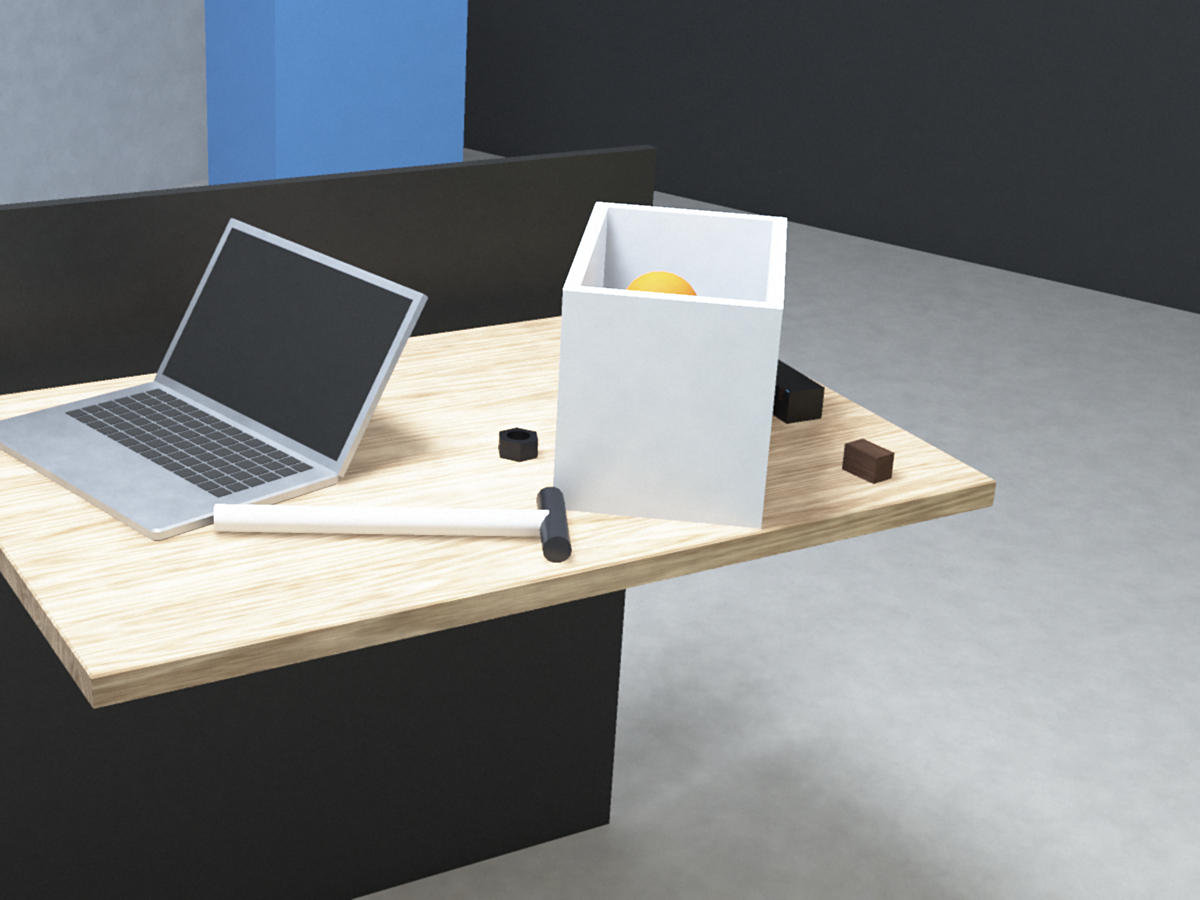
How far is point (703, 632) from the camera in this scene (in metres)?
3.404

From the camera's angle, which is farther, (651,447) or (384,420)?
(384,420)

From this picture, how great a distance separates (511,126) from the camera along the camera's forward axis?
6.285m

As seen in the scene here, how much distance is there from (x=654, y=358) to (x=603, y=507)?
0.523ft

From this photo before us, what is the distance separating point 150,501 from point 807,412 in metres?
0.713

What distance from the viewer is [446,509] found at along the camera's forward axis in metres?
1.786

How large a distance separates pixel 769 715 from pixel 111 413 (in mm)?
1479

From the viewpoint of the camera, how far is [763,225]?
202.8 cm

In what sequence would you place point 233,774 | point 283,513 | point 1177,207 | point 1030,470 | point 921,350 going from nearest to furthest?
point 283,513 < point 233,774 < point 1030,470 < point 921,350 < point 1177,207

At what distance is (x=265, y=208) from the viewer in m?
2.204

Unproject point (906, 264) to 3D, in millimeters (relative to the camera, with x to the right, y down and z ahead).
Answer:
(864, -523, 5495)

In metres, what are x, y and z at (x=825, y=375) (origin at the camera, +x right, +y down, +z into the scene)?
(0.535, -0.177, 4.628)

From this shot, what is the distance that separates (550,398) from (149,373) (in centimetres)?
46.3

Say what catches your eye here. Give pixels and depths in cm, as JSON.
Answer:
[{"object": "hammer", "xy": [410, 521], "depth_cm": 177.4}, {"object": "nut", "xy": [518, 444], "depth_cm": 195.2}]

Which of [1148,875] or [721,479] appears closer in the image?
[721,479]

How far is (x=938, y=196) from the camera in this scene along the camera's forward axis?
554.3cm

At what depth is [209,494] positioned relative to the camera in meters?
1.818

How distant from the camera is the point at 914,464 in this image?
201.3cm
